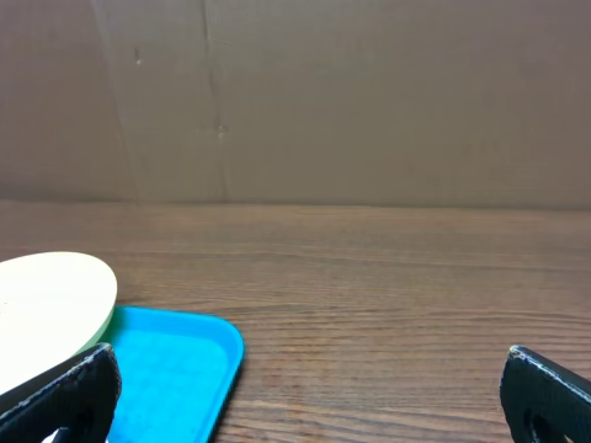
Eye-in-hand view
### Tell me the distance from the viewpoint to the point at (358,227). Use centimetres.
55.3 cm

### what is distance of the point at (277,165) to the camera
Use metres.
0.597 m

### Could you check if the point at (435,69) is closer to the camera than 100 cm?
yep

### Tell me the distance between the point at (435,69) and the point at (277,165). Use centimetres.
25.1 cm

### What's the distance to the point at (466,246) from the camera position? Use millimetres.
493 mm

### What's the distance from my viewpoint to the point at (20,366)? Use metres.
0.336 m

